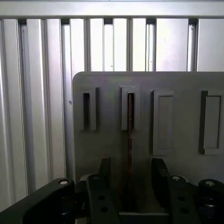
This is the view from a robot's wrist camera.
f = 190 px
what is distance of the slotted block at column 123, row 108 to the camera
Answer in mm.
About 154 mm.
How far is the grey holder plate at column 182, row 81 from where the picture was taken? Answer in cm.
About 16.7 cm.
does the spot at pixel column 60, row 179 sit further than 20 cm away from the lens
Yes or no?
No.
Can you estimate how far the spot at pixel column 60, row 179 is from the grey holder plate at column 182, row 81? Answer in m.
About 0.130 m.
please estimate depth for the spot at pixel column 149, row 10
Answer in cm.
About 17.1 cm.
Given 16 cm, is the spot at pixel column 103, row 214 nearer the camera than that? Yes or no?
Yes.
